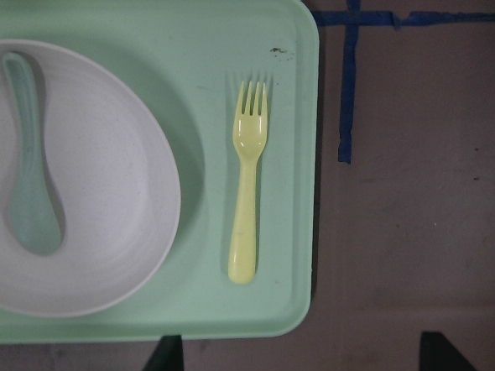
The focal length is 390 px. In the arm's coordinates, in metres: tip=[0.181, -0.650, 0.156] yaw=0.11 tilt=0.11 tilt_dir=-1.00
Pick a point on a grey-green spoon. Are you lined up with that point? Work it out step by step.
Grey-green spoon: pixel (34, 222)
Where the gripper would land: (275, 232)
Offset right in the picture ≈ -0.186 m
Offset up in the picture ≈ 0.016 m
Picture right, in the arm's axes = (cos(yaw), sin(yaw)) = (cos(0.11), sin(0.11)) = (0.994, 0.110)
Picture up, in the arm's axes = (-sin(yaw), cos(yaw)) = (-0.110, 0.994)
Move = offset right × picture right + offset up × picture up = -0.186 × (0.994, 0.110) + 0.016 × (-0.110, 0.994) = (-0.187, -0.005) m
Target = tip + move = (0.181, -0.650) + (-0.187, -0.005) = (-0.006, -0.655) m
Length of the move = √((-0.187)² + (-0.005)²) = 0.187 m
Lined up (within 0.02 m)? 0.187 ≥ 0.02, so no
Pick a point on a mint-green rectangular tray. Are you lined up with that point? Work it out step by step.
Mint-green rectangular tray: pixel (183, 54)
Where the gripper would land: (275, 232)
Offset right in the picture ≈ -0.063 m
Offset up in the picture ≈ 0.137 m
Picture right, in the arm's axes = (cos(yaw), sin(yaw)) = (cos(0.11), sin(0.11)) = (0.994, 0.110)
Picture up, in the arm's axes = (-sin(yaw), cos(yaw)) = (-0.110, 0.994)
Move = offset right × picture right + offset up × picture up = -0.063 × (0.994, 0.110) + 0.137 × (-0.110, 0.994) = (-0.078, 0.129) m
Target = tip + move = (0.181, -0.650) + (-0.078, 0.129) = (0.103, -0.521) m
Length of the move = √((-0.078)² + 0.129²) = 0.151 m
Lined up (within 0.02 m)? 0.151 ≥ 0.02, so no
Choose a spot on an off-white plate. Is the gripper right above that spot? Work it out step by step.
Off-white plate: pixel (112, 168)
Where the gripper would land: (275, 232)
Offset right in the picture ≈ -0.122 m
Offset up in the picture ≈ 0.057 m
Picture right, in the arm's axes = (cos(yaw), sin(yaw)) = (cos(0.11), sin(0.11)) = (0.994, 0.110)
Picture up, in the arm's axes = (-sin(yaw), cos(yaw)) = (-0.110, 0.994)
Move = offset right × picture right + offset up × picture up = -0.122 × (0.994, 0.110) + 0.057 × (-0.110, 0.994) = (-0.128, 0.043) m
Target = tip + move = (0.181, -0.650) + (-0.128, 0.043) = (0.053, -0.607) m
Length of the move = √((-0.128)² + 0.043²) = 0.135 m
Lined up (within 0.02 m)? 0.135 ≥ 0.02, so no
